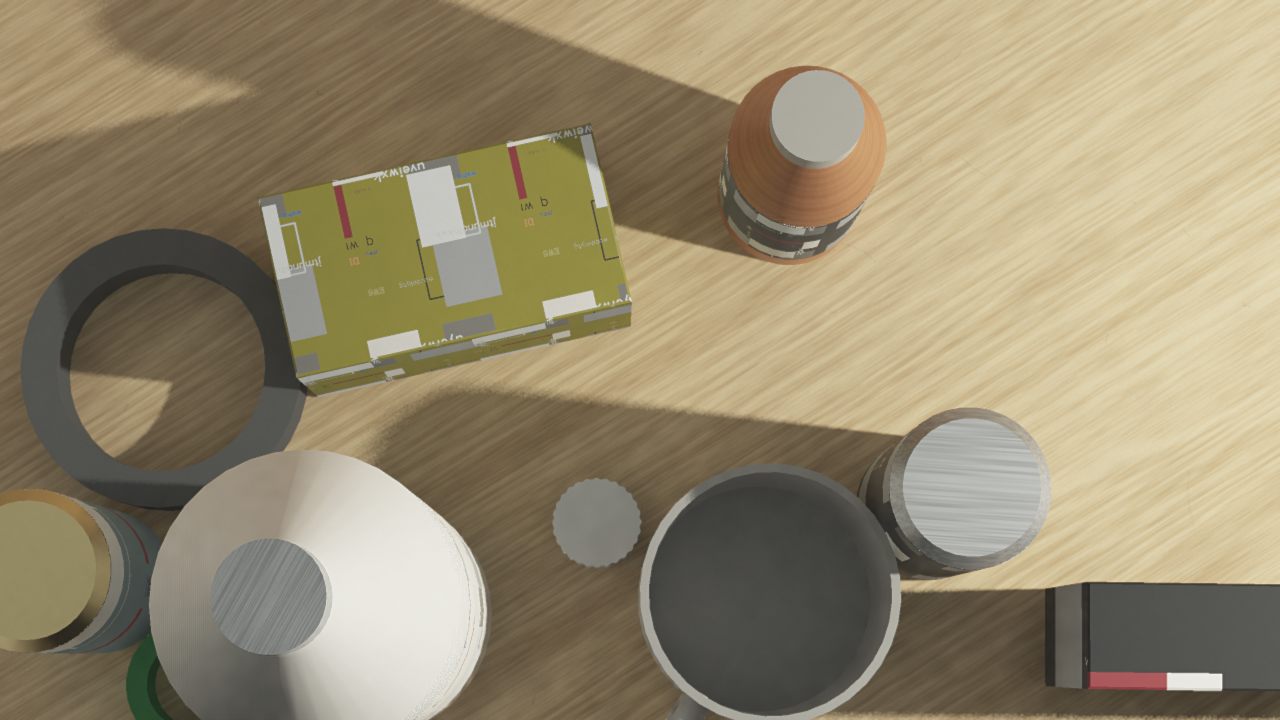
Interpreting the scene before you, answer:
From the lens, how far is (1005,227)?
1.038 metres

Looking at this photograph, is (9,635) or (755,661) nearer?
(9,635)

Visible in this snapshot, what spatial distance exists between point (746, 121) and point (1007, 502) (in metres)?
0.154

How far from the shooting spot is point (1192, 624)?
929 millimetres

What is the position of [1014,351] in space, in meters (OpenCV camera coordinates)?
(0.141, -0.003, 1.033)

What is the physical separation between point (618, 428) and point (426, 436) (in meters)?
0.072

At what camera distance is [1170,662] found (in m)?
0.928

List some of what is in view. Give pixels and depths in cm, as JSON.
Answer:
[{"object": "bottle", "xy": [316, 596], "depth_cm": 71.1}]

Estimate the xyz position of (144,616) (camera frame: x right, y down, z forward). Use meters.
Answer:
(-0.176, 0.091, 0.977)

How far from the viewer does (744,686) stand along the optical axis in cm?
101.4

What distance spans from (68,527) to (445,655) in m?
0.167

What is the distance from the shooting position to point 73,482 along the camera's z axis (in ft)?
3.360

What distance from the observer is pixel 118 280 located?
101.9cm

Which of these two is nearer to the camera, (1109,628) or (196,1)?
(1109,628)

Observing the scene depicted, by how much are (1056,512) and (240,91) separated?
34.6cm

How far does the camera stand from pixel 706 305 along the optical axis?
103.4 centimetres

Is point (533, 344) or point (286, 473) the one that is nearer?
point (286, 473)

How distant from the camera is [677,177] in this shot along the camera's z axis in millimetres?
1039
